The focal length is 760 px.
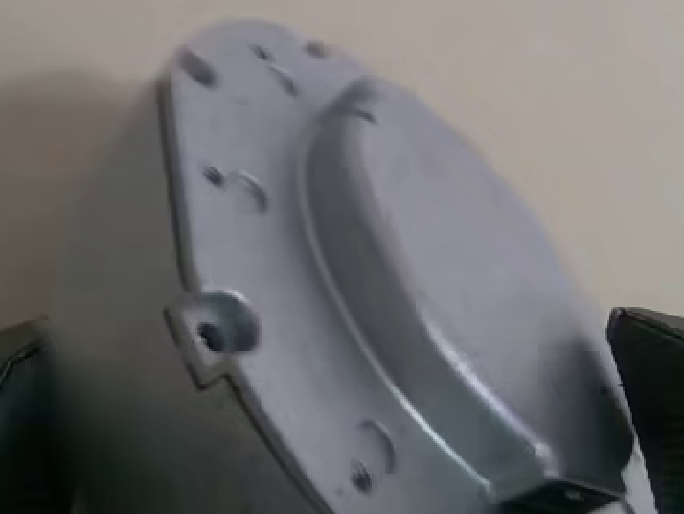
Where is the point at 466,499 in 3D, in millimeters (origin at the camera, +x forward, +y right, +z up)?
(75, 12, -24)

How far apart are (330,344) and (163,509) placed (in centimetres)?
2.2

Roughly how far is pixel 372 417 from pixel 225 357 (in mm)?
16

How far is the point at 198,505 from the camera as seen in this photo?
6.8 centimetres

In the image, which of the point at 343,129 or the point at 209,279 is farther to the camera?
the point at 343,129

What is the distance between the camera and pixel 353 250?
8.0 cm

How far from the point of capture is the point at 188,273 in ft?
0.23

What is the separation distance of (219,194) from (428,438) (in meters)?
0.03

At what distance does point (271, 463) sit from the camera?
0.213 feet

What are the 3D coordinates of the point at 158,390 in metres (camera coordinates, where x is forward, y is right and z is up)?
(0.070, -0.017, -0.012)

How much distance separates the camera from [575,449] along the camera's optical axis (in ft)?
0.27

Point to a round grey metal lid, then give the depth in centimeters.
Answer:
(418, 317), 7.6 centimeters

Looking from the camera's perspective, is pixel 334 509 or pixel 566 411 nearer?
pixel 334 509

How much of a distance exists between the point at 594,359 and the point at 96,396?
0.06m

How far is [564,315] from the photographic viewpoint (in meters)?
0.10

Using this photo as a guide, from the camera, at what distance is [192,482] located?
0.224ft

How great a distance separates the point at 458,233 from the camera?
0.302ft
